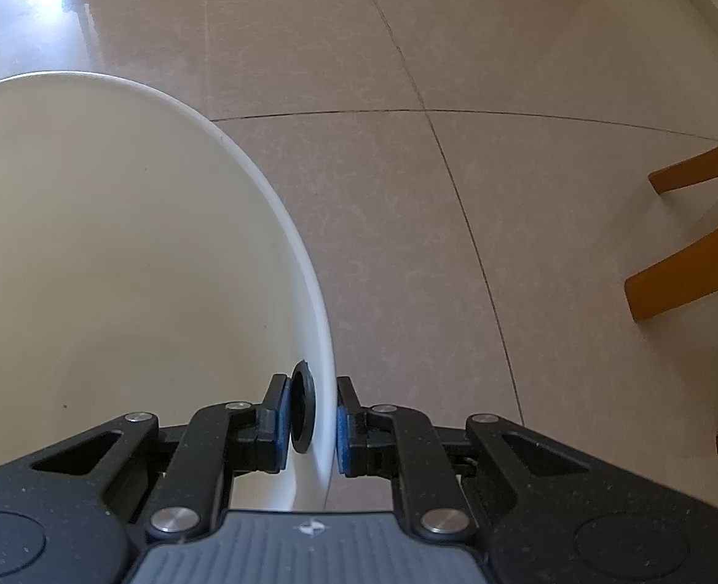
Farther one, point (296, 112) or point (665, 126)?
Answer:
point (665, 126)
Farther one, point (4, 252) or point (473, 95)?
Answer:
point (473, 95)
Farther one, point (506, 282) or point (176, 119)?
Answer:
point (506, 282)
